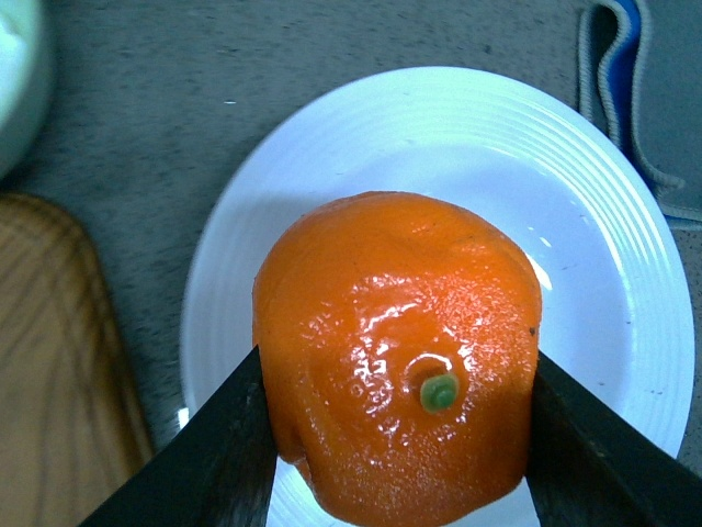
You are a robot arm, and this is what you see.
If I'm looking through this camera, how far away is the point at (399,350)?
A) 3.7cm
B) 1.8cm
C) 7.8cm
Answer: C
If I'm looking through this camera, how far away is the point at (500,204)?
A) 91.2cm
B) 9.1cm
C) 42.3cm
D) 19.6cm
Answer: D
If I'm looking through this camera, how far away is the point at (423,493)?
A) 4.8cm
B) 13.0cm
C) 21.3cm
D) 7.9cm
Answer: D
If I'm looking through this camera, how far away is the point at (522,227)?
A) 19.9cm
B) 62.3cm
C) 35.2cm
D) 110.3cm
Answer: A
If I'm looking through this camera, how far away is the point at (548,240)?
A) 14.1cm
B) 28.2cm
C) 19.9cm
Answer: C
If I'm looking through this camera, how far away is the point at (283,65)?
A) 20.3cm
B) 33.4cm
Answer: A
